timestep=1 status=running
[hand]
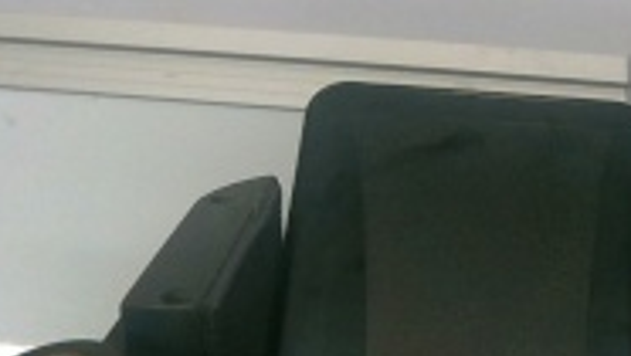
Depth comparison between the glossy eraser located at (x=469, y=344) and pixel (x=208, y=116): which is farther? Pixel (x=208, y=116)
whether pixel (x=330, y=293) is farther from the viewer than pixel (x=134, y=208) Nope
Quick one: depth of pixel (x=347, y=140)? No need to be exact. 0.10 m
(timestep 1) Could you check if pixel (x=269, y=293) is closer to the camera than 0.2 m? Yep
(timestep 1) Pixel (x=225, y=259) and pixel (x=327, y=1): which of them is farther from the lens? Pixel (x=327, y=1)
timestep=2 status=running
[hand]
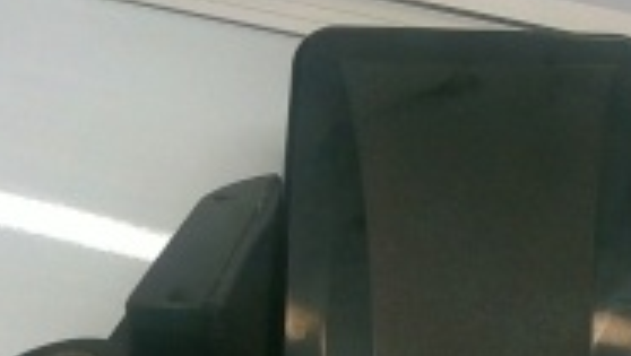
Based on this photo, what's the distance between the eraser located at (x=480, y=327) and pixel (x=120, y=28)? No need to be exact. 0.09 m
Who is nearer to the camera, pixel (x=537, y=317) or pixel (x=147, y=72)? Pixel (x=537, y=317)
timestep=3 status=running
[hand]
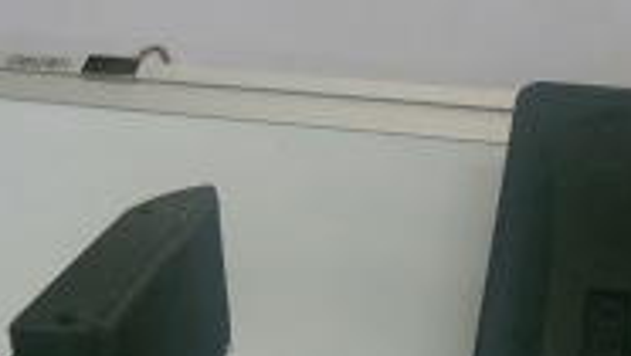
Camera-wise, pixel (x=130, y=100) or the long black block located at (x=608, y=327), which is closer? The long black block located at (x=608, y=327)
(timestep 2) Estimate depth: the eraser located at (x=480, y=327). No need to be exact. 0.08 m
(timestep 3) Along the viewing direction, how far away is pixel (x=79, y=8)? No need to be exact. 0.28 m
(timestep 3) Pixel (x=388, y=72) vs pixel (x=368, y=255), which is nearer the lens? Pixel (x=368, y=255)
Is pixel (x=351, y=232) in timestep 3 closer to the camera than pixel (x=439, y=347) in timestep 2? Nope
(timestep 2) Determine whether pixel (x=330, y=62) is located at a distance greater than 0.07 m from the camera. Yep
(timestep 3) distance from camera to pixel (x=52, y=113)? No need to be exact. 0.24 m
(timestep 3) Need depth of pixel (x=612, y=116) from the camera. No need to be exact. 0.16 m
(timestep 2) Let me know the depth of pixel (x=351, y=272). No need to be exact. 0.09 m
